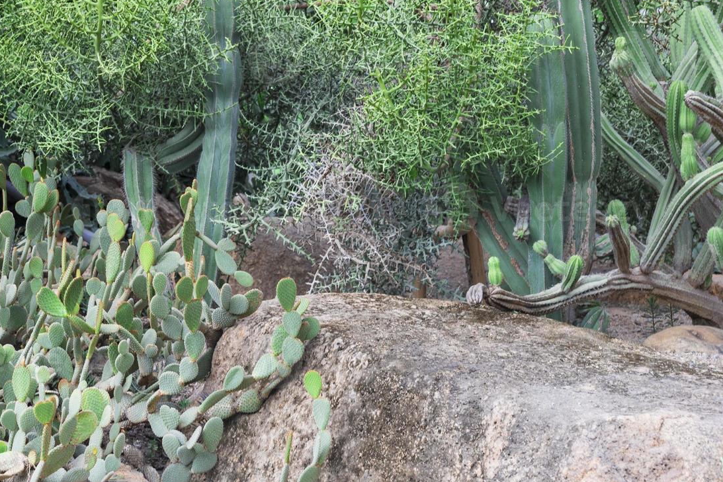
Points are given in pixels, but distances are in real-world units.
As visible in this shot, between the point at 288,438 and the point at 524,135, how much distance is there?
2.77 ft

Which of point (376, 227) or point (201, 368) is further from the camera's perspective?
point (376, 227)

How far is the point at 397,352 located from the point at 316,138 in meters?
0.62

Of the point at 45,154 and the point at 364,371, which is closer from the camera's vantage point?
the point at 364,371

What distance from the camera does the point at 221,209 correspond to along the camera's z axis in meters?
1.98

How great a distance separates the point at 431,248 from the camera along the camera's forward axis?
2021mm

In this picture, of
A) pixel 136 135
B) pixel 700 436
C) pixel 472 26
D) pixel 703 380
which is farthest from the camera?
pixel 136 135

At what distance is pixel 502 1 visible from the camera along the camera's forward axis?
6.48ft

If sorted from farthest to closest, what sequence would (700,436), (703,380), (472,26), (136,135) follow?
(136,135) > (472,26) > (703,380) > (700,436)

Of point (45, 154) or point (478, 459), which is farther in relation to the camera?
point (45, 154)

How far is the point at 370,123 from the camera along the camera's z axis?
185 cm

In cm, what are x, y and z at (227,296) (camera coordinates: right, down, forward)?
(-23, 9, 154)

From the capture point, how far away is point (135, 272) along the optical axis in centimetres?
149

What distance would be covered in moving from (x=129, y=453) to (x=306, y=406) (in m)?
0.33

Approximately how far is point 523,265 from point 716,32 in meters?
0.60

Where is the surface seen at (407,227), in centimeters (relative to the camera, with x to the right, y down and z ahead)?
(10, -3, 201)

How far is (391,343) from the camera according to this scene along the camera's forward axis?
1499mm

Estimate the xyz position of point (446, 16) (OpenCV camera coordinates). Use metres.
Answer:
(0.16, -0.43, 1.76)

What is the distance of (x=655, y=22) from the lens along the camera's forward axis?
6.98 ft

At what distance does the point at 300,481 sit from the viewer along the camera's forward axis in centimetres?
133

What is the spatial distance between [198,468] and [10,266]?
0.63m

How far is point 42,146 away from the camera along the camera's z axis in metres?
1.99

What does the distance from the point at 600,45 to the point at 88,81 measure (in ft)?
4.05
